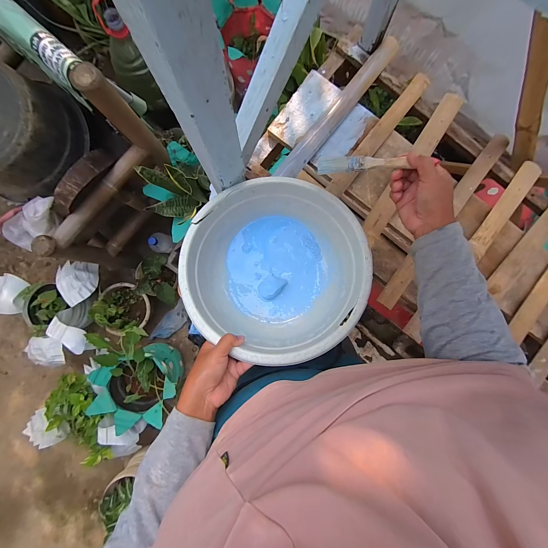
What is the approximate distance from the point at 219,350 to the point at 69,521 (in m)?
1.849

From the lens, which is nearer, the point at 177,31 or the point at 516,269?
the point at 177,31

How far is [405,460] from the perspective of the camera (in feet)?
0.570

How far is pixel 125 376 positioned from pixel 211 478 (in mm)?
1024

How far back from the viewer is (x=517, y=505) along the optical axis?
13.9cm

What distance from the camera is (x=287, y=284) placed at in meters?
0.481

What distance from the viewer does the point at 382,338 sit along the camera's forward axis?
1283mm

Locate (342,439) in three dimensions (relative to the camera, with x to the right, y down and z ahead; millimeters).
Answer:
(56, 136, 198)

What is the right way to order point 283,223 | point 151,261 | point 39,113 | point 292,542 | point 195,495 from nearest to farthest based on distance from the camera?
point 292,542 → point 195,495 → point 283,223 → point 39,113 → point 151,261

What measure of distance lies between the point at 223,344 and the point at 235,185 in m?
0.264

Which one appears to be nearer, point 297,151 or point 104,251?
point 297,151

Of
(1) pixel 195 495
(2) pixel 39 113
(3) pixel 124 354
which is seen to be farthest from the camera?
(3) pixel 124 354

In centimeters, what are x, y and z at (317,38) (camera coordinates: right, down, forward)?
(15.5, -84.3, 86.3)

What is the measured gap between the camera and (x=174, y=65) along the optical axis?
0.184 m

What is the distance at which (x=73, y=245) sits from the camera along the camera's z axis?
87.6 cm

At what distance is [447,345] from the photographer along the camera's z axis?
12.77 inches

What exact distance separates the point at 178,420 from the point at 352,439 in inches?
8.01

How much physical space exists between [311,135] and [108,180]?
0.691 m

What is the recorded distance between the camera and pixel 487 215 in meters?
0.534

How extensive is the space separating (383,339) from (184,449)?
47.90 inches

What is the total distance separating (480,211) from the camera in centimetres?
54.0

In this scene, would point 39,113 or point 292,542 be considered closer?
point 292,542

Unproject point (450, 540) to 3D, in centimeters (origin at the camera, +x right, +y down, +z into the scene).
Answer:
(10.1, 15.3, 13.8)
